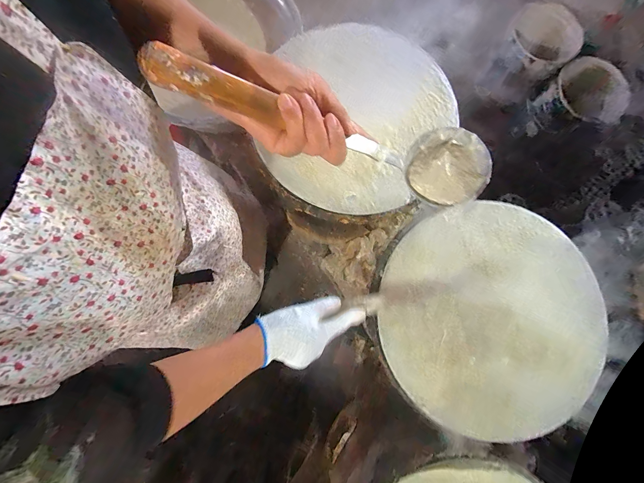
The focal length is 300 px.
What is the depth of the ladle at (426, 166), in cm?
29.0
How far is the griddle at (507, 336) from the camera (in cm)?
49.6
